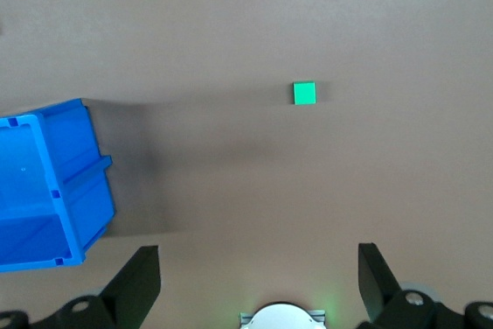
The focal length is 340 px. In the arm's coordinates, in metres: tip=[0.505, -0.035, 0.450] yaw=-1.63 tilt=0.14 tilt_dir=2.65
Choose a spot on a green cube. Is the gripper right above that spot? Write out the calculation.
Green cube: pixel (302, 93)
Spot straight below the gripper: (288, 97)
Offset right in the picture ≈ 0.025 m
Offset up in the picture ≈ 0.012 m
Picture right, in the arm's axes = (cos(yaw), sin(yaw)) = (cos(-1.63), sin(-1.63)) = (-0.059, -0.998)
Picture up, in the arm's axes = (-sin(yaw), cos(yaw)) = (0.998, -0.059)
Move = offset right · picture right + offset up · picture up = 0.025 · (-0.059, -0.998) + 0.012 · (0.998, -0.059) = (0.011, -0.026) m
Goal = tip + move = (0.505, -0.035) + (0.011, -0.026) = (0.516, -0.061) m
Distance to move = √(0.011² + (-0.026)²) = 0.028 m
Lined up (within 0.02 m)? 0.028 ≥ 0.02, so no
